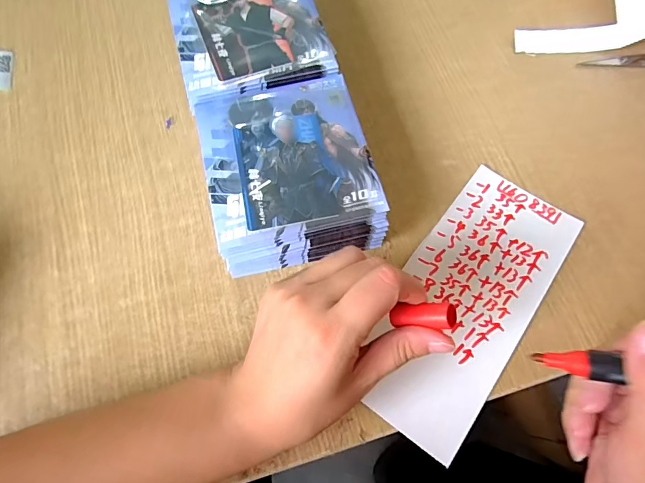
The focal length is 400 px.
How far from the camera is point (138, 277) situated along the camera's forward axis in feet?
1.082

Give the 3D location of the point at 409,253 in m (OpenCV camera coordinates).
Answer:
(0.074, 0.010, 0.338)

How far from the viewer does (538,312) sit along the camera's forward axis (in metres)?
0.319

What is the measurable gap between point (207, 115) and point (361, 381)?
0.239 meters

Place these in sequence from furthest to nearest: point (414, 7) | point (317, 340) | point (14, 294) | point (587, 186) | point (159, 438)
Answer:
point (414, 7) > point (587, 186) > point (14, 294) > point (159, 438) > point (317, 340)

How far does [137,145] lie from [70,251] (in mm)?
114

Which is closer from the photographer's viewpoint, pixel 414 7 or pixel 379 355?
pixel 379 355

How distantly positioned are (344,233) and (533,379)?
0.181 metres

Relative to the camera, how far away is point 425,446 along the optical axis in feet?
0.941

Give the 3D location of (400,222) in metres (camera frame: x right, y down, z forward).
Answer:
(0.069, -0.016, 0.348)

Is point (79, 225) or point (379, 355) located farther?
point (79, 225)

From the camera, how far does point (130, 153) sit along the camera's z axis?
1.215 feet

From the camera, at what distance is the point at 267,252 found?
30.7cm

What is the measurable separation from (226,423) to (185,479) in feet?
0.128

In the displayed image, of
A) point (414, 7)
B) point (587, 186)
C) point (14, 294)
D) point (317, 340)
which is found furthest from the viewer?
point (414, 7)

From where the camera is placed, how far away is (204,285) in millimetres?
327

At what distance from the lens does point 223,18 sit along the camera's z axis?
0.351m

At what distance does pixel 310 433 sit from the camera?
23.4cm

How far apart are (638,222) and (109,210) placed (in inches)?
18.09

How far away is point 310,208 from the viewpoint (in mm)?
294

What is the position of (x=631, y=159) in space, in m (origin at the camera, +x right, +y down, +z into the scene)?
(0.282, -0.075, 0.361)

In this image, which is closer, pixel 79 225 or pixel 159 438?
pixel 159 438

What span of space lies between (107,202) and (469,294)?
12.68 inches
